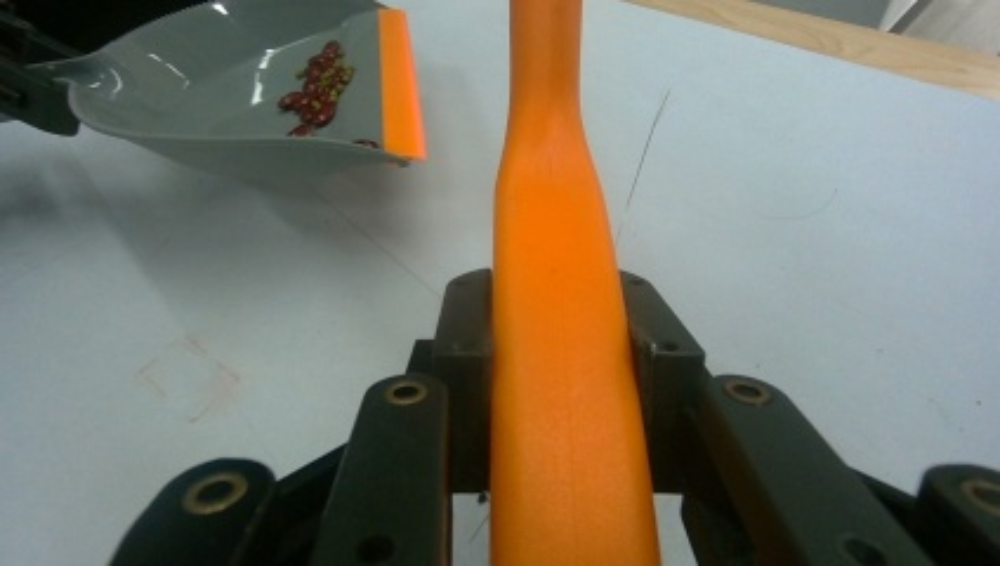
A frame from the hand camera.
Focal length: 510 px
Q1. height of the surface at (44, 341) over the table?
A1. 0 cm

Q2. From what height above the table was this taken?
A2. 18 cm

